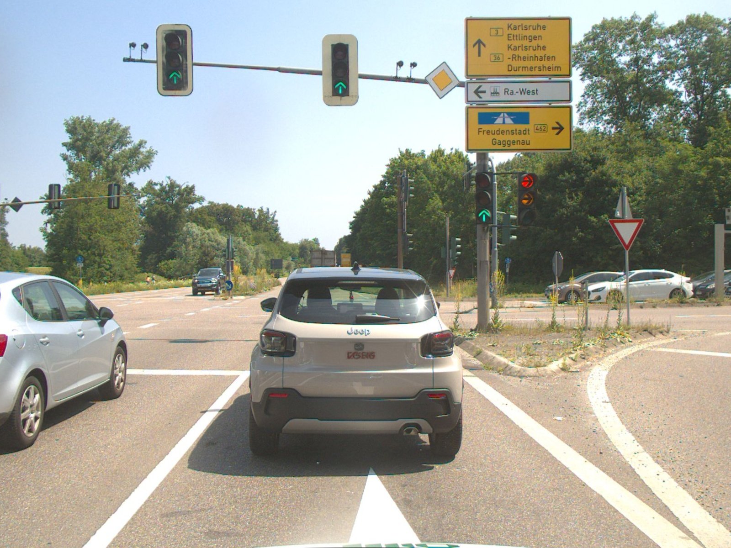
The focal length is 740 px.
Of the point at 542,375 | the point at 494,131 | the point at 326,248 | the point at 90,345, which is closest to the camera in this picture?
the point at 90,345

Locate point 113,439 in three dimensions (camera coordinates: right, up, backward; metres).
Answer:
(-2.26, -1.42, -6.64)

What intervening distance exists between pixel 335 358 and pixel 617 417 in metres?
3.88

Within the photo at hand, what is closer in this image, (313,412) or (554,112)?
(313,412)

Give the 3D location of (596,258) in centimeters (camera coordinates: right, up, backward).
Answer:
(1661, 106, -5302)

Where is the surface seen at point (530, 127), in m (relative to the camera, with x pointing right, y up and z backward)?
(3.70, 3.13, -16.57)

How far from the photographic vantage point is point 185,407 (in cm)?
825

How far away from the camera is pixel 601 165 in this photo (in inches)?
2200

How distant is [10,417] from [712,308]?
25265mm

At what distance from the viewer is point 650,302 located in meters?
28.2

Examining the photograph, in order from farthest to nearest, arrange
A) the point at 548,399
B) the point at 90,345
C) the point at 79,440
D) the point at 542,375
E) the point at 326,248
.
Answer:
the point at 326,248 > the point at 542,375 > the point at 548,399 > the point at 90,345 > the point at 79,440

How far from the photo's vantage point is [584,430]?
732 cm

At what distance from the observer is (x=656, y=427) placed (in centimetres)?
747

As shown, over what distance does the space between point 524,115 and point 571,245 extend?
129 feet

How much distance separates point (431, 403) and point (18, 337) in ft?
11.1

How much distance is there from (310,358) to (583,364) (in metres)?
7.61

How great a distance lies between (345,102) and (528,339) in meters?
6.33

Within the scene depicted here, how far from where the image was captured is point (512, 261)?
194 feet

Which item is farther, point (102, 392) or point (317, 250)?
point (317, 250)

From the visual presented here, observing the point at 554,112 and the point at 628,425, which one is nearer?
the point at 628,425

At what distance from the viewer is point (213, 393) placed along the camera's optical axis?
29.8 ft

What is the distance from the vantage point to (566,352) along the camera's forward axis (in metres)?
12.7

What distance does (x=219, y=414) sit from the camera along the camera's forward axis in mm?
7859
